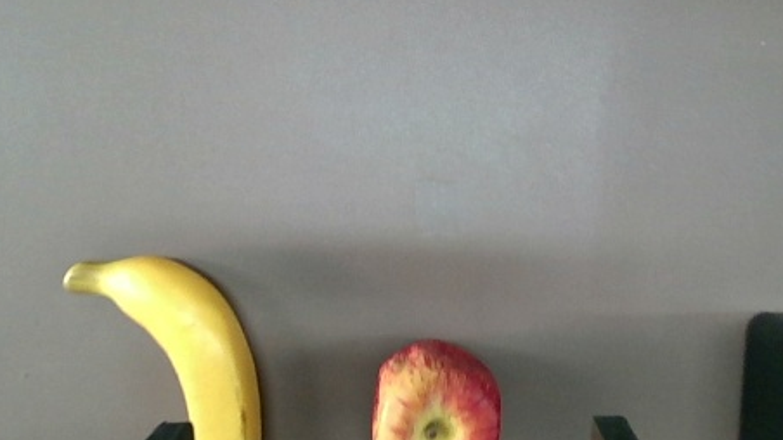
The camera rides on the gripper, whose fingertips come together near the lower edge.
the apple located at [437, 406] forward distance from tips along the gripper's axis: 15.8 cm
fingertip approach distance the banana located at [160, 293]: 18.8 cm
the banana located at [160, 293] side relative to gripper (left/right): Left
